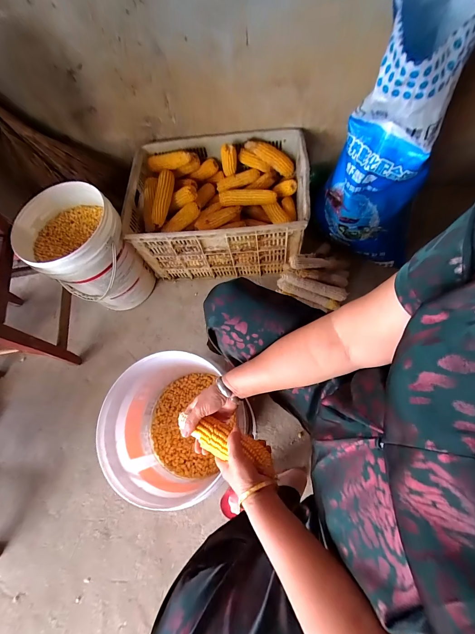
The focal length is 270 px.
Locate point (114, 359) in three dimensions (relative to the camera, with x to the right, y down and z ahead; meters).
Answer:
(-0.431, 0.150, 0.928)

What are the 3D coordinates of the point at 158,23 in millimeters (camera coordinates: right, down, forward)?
(-194, -723, 654)

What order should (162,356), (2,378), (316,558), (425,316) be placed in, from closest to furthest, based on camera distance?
(425,316), (316,558), (162,356), (2,378)

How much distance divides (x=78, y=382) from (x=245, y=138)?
1.064m

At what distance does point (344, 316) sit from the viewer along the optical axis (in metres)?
0.352

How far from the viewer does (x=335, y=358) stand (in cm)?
37.5

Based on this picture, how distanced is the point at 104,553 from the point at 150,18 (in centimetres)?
141.8

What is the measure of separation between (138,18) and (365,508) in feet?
3.483

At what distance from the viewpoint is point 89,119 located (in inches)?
33.89

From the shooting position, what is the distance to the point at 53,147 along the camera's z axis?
2.955 ft

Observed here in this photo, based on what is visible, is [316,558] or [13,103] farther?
[13,103]

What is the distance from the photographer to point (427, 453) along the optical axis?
187mm

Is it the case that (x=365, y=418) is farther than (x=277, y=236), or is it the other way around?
(x=277, y=236)

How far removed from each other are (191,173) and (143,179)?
0.171 meters

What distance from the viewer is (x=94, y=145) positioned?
0.943 m

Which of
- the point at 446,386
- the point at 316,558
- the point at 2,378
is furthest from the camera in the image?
the point at 2,378

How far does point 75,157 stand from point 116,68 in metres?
0.322

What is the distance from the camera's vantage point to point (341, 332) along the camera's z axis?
35.4cm

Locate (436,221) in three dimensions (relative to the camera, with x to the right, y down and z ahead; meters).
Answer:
(0.849, -0.408, 1.129)

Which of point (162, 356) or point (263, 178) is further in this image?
point (263, 178)

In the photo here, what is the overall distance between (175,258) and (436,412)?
2.849 ft

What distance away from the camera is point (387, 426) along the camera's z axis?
23.2cm

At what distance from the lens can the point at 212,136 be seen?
967 mm
